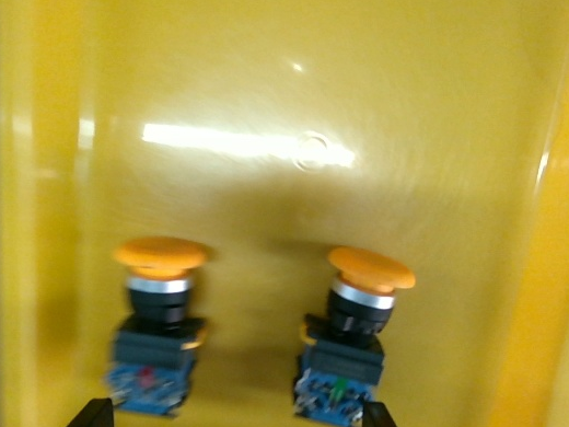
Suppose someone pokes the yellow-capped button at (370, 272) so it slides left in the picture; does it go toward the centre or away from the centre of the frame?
Toward the centre.
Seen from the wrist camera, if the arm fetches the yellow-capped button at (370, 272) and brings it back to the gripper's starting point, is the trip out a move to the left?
No.
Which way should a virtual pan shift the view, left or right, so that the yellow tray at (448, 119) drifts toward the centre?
Right.
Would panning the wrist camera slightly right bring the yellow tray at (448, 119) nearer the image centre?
Yes.
